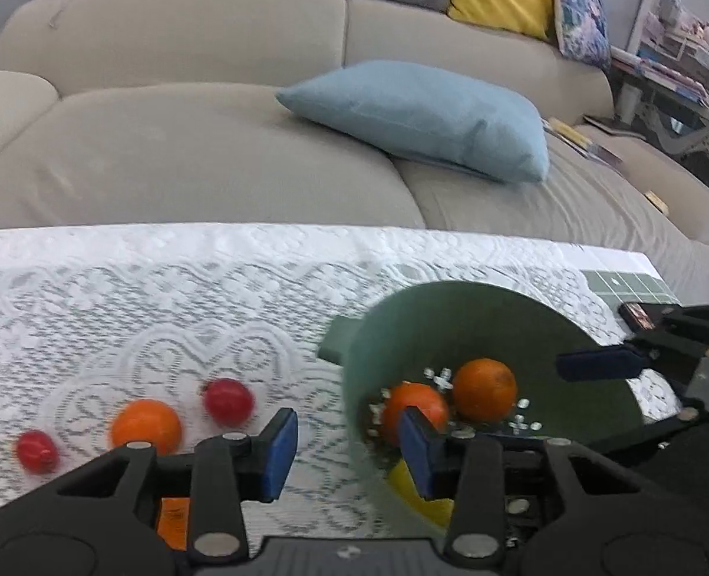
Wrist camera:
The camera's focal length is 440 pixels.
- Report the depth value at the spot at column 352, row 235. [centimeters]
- Approximately 48.5 centimeters
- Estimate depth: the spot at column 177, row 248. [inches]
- Approximately 16.3 inches
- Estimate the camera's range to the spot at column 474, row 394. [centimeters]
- Approximately 28.9 centimeters
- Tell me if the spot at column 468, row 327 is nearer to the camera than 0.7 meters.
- Yes
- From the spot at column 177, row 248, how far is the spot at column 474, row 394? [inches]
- Approximately 12.2 inches
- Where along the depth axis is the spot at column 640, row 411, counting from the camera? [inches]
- Approximately 9.1 inches
